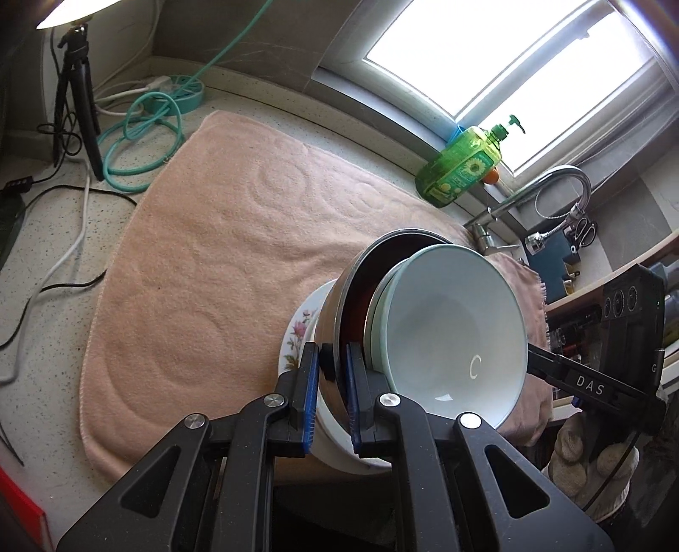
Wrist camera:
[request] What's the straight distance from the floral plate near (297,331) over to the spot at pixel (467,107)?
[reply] I get 27.2 in.
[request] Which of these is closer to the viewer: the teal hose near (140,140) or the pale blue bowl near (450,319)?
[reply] Closer: the pale blue bowl
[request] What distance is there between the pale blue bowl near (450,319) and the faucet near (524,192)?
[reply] My estimate is 17.5 in.
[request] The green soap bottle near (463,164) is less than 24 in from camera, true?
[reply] yes
